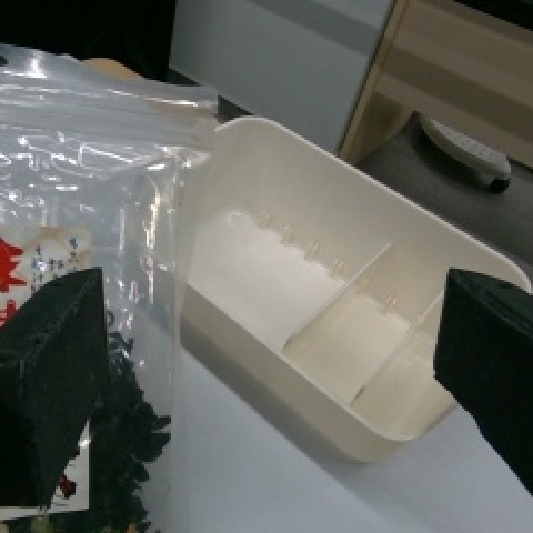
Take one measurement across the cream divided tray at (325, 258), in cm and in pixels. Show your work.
Actual size ≈ 16.0 cm
Opposite edges: (263, 387), (386, 189)
Size in the image = √((386 − 263)² + (387 − 189)²) = 233 px
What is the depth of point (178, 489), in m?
0.26
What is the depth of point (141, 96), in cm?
22.8
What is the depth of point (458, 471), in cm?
29.5
